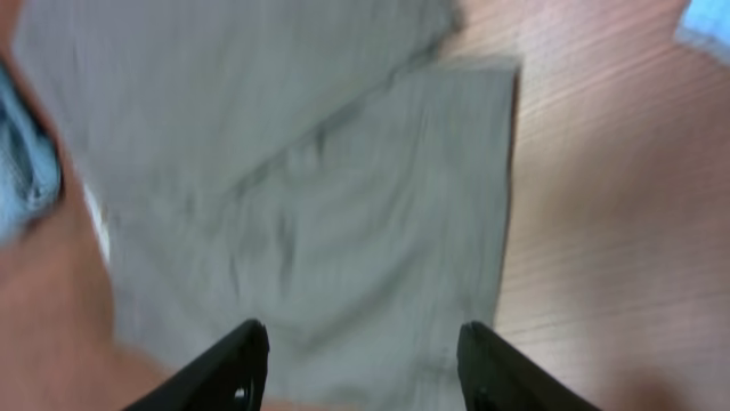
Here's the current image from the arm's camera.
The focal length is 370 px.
the grey fabric located at (327, 235) forward offset from the gripper tips along the approach axis - 207 mm
the grey fabric located at (327, 235) sideways correction - left 30 mm
